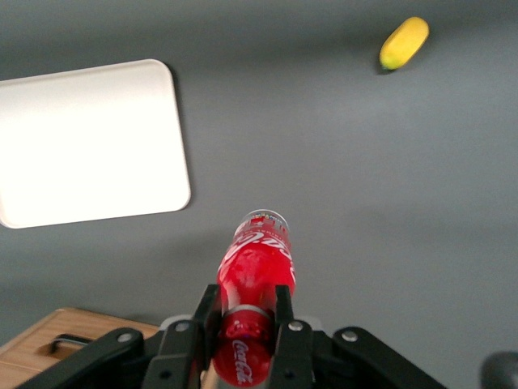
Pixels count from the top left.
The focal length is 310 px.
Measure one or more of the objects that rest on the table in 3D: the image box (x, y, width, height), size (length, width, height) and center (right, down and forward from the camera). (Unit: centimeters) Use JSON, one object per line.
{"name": "small yellow fruit", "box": [380, 17, 49, 53], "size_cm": [7.9, 4.5, 5.4], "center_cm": [22.2, -23.4, 48.6]}

